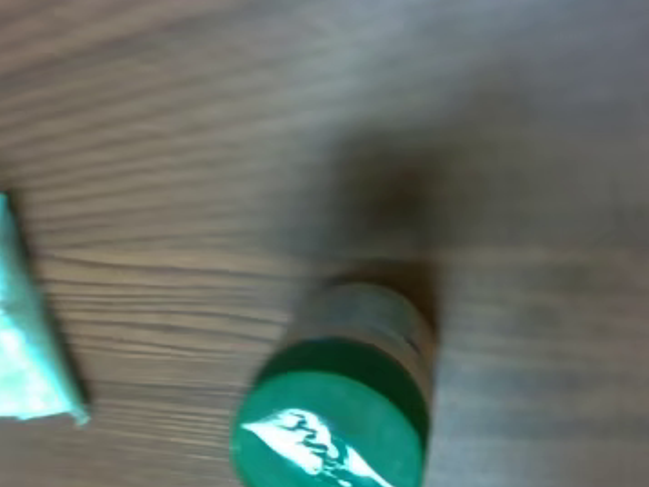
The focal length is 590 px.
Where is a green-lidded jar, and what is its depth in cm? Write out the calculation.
Location: (329, 431)
Edge pixels: (248, 395), (430, 419)
Apparent span = sqrt((430 - 248)**2 + (419 - 395)**2) = 184 px
Real span ~ 5.9 cm
Distance from the camera = focal length * real span / apparent span = 590 * 5.9 / 184 = 18.9 cm
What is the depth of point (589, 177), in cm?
21.3
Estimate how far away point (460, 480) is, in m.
0.28
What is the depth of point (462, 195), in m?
0.23
